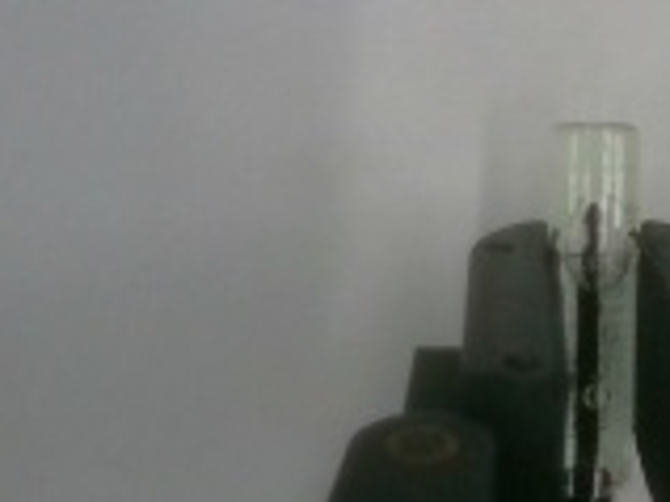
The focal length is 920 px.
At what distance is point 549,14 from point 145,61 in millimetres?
55

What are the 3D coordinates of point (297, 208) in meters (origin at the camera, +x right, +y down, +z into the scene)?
(-0.005, -0.006, 0.126)

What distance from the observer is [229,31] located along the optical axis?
0.417 feet

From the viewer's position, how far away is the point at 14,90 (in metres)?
0.131

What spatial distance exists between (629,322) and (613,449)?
13mm

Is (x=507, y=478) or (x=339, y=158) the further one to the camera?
(x=339, y=158)

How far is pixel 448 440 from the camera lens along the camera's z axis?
0.069 meters

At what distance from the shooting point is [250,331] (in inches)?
4.98

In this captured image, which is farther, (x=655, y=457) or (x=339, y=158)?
(x=339, y=158)

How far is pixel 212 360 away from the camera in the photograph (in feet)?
0.418

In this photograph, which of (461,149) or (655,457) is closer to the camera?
(655,457)

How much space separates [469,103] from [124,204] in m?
0.048

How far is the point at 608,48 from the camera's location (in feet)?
0.396

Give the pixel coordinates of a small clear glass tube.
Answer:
(596, 208)

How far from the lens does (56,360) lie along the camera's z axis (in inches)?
5.14

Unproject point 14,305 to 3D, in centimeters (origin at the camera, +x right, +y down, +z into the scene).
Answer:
(-4.1, 0.7, 13.1)

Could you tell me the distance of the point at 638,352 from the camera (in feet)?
0.291
